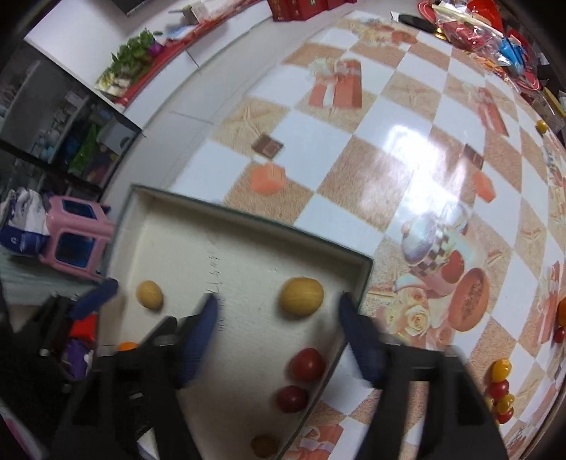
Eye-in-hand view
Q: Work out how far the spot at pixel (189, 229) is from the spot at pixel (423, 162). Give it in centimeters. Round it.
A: 21 centimeters
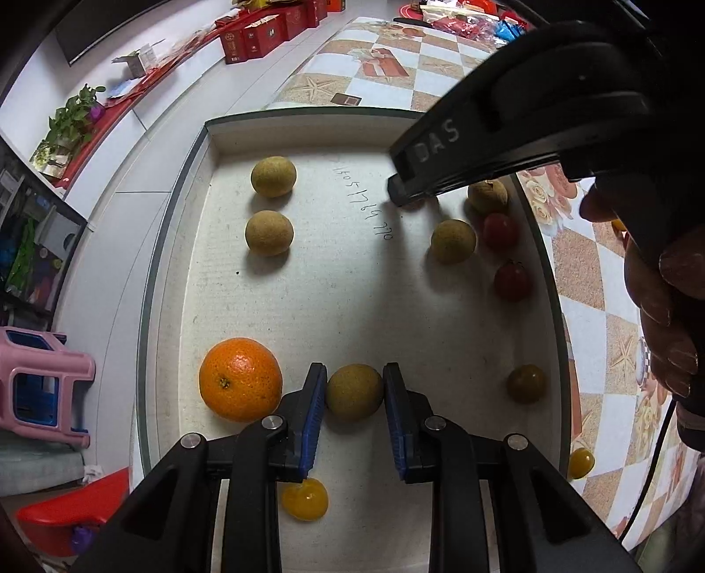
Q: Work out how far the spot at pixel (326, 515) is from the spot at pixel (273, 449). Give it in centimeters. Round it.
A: 8 centimeters
